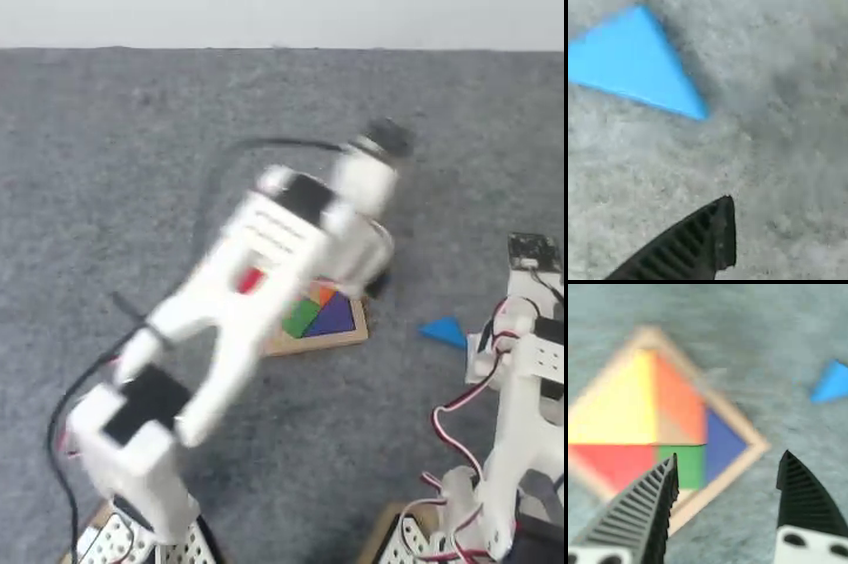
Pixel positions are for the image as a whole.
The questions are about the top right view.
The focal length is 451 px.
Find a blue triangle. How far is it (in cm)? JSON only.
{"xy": [628, 65], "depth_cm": 12.4}
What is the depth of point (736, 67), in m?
0.133
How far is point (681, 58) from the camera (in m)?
0.132
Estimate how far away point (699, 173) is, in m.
0.141
